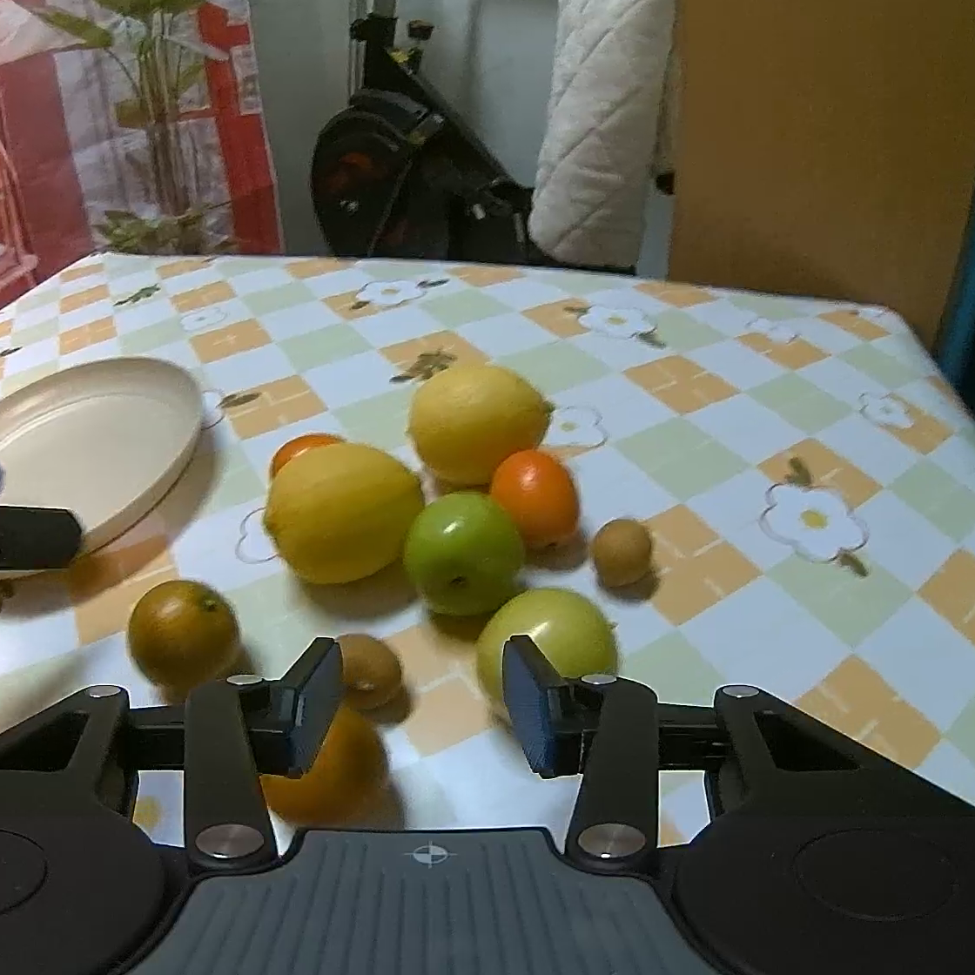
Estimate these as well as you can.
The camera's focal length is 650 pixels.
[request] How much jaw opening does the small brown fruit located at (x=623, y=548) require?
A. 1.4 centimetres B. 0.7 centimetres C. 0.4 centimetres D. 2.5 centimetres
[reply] D.
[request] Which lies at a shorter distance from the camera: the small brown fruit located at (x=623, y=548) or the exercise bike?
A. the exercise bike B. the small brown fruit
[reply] B.
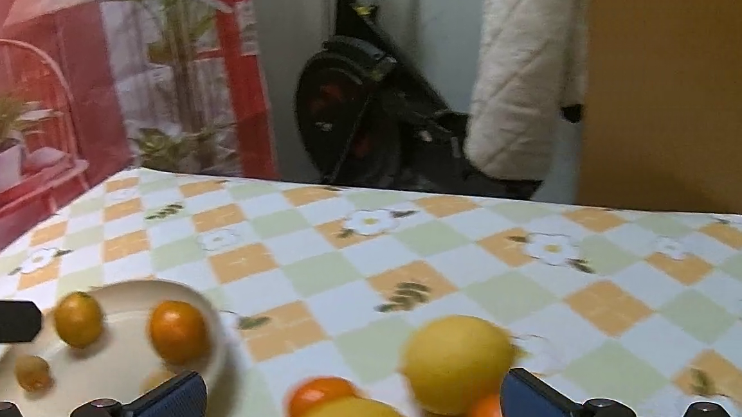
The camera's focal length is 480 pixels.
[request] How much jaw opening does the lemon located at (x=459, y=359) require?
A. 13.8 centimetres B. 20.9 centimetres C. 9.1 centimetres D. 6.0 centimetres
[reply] D.
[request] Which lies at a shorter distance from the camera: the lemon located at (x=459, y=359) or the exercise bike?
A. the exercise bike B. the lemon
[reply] B.
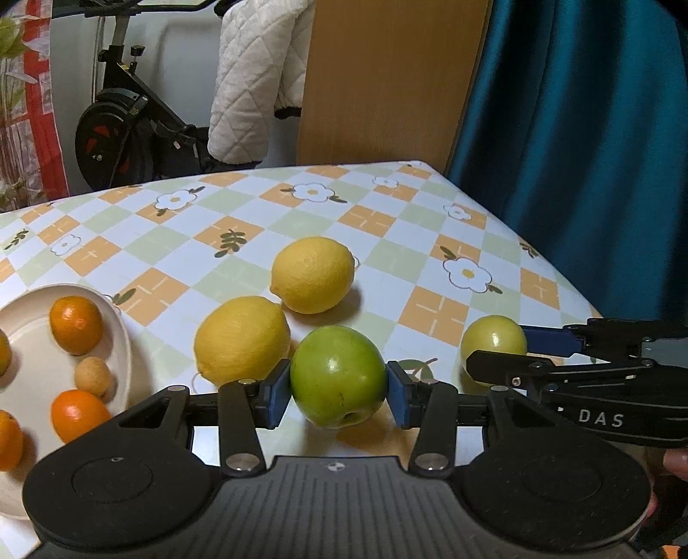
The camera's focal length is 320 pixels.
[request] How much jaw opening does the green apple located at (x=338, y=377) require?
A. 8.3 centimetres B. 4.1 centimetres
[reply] B.
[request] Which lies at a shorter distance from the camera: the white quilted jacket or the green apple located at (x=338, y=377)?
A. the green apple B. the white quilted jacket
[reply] A.
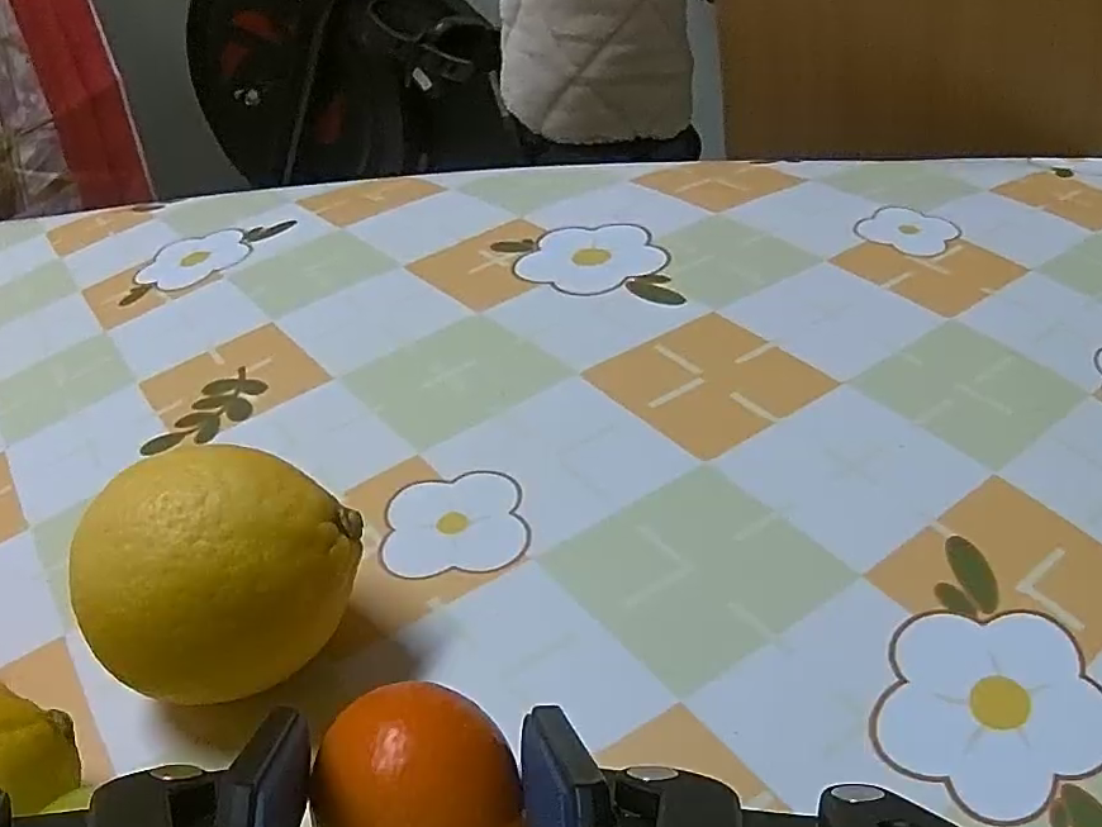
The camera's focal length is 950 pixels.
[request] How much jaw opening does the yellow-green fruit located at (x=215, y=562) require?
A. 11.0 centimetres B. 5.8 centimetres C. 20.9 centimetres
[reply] B.
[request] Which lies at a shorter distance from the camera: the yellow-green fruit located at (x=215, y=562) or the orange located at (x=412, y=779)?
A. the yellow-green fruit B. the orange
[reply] B.
